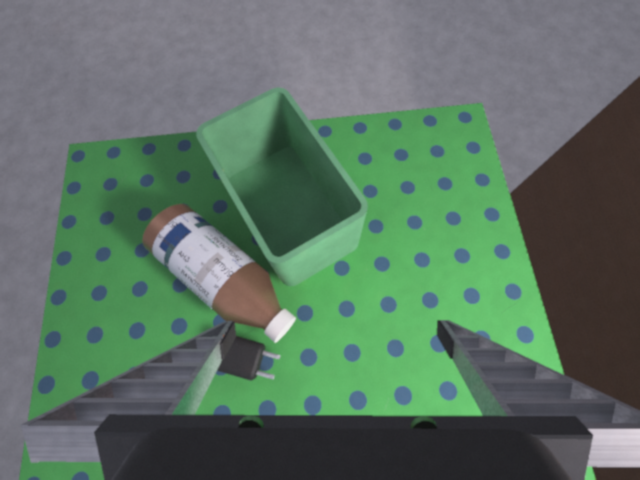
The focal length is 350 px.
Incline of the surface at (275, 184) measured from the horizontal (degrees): 0 deg
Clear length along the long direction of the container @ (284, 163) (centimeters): 14.8 cm
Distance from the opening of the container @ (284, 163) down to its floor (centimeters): 9.3 cm
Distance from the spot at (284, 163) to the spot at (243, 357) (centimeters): 22.4 cm
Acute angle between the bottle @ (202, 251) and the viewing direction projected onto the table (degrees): 46 deg
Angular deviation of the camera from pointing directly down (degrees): 18 deg
